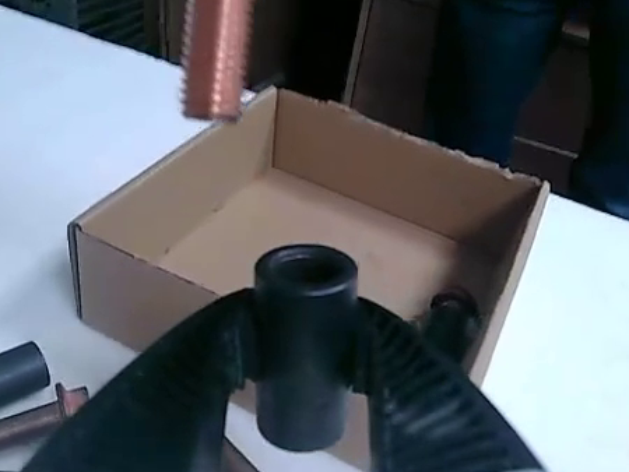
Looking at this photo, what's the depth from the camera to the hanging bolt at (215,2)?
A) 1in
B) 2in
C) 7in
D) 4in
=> D
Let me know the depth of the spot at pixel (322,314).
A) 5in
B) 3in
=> A
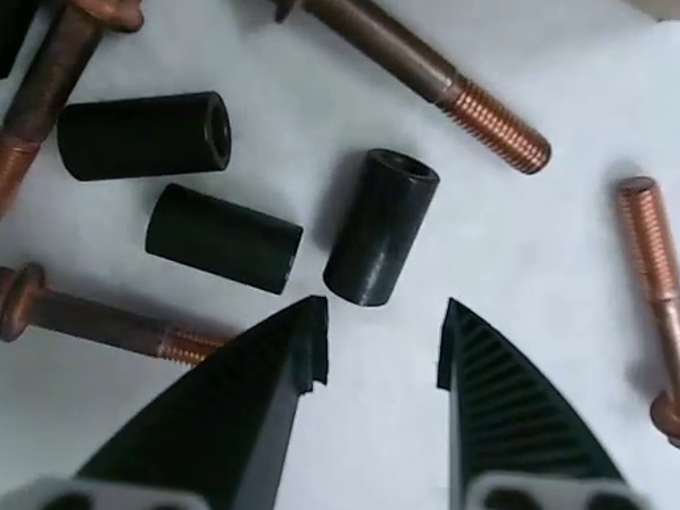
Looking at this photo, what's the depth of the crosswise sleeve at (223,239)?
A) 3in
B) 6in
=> B
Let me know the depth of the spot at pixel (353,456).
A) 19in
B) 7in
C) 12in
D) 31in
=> B
